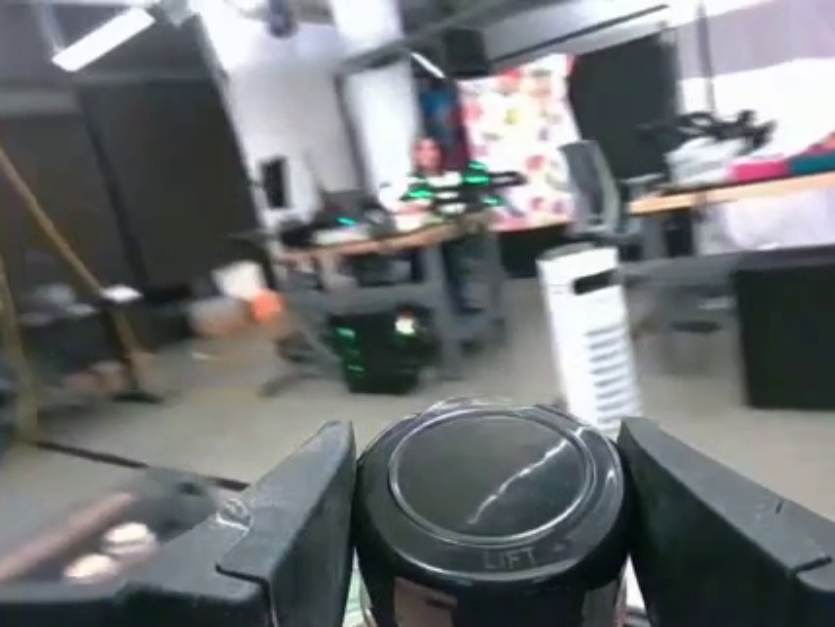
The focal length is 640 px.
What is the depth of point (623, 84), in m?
3.700
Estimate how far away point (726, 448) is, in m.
2.267
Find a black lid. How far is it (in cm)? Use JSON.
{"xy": [491, 507], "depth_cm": 9.2}
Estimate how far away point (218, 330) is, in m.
5.552
